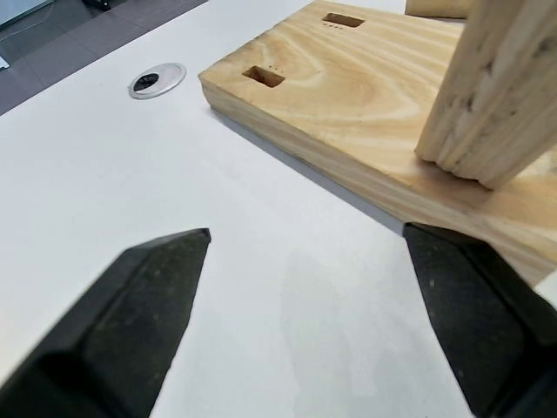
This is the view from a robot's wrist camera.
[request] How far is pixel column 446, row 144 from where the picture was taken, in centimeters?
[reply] 12.1 cm.
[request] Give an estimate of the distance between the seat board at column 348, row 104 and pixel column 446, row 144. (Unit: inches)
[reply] 3.0 in.
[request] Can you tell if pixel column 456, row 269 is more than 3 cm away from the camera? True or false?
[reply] True.
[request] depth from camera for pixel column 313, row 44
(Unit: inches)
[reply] 8.8 in.
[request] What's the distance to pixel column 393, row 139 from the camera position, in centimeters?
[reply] 15.4 cm.
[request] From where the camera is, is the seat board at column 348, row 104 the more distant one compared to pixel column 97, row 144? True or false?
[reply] False.
